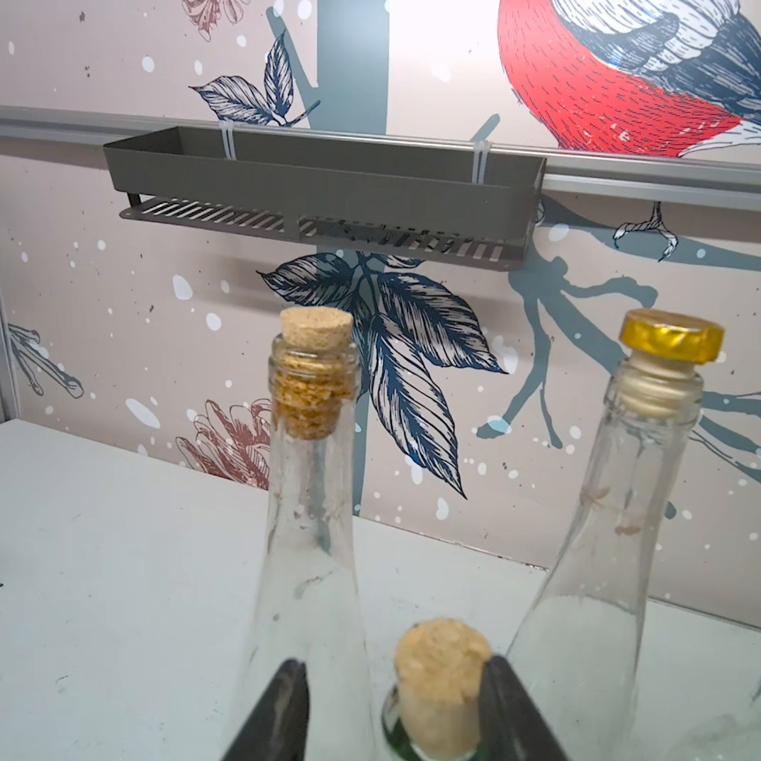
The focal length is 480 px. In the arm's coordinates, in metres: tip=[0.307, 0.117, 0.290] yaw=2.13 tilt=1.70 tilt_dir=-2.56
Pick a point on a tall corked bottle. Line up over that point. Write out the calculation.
Tall corked bottle: pixel (305, 623)
Where the gripper would land: (393, 708)
Error right in the image ≈ -0.028 m
Error up in the image ≈ 0.061 m
Image right, in the arm's axes = (cos(yaw), sin(yaw)) = (cos(2.13), sin(2.13)) = (-0.531, 0.848)
Image up, in the arm's axes = (-sin(yaw), cos(yaw)) = (-0.848, -0.531)
Move = error right × image right + error up × image up = -0.028 × (-0.531, 0.848) + 0.061 × (-0.848, -0.531) = (-0.037, -0.056) m
Goal = tip + move = (0.307, 0.117) + (-0.037, -0.056) = (0.270, 0.061) m
Length of the move = √((-0.037)² + (-0.056)²) = 0.067 m
Lined up already (within 0.02 m)? 0.067 ≥ 0.02, so no
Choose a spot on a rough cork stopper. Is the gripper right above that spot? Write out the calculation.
Rough cork stopper: pixel (309, 364)
Where the gripper would land: (393, 708)
Error right in the image ≈ -0.031 m
Error up in the image ≈ 0.062 m
Image right, in the arm's axes = (cos(yaw), sin(yaw)) = (cos(2.13), sin(2.13)) = (-0.531, 0.848)
Image up, in the arm's axes = (-sin(yaw), cos(yaw)) = (-0.848, -0.531)
Move = error right × image right + error up × image up = -0.031 × (-0.531, 0.848) + 0.062 × (-0.848, -0.531) = (-0.036, -0.059) m
Goal = tip + move = (0.307, 0.117) + (-0.036, -0.059) = (0.271, 0.058) m
Length of the move = √((-0.036)² + (-0.059)²) = 0.069 m
Lined up (within 0.02 m)? 0.069 ≥ 0.02, so no
